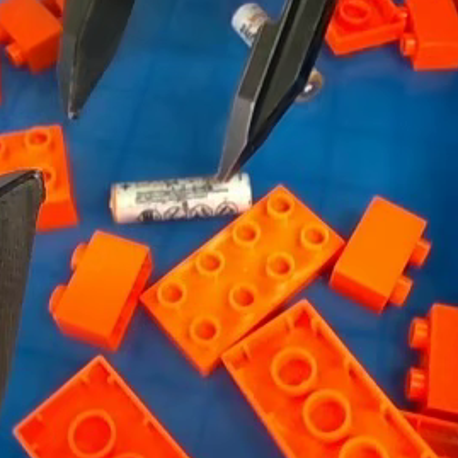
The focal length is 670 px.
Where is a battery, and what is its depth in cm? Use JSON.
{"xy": [200, 198], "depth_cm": 21.7}
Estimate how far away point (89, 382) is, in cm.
18.2
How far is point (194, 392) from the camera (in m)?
0.191
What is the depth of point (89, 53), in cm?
23.2
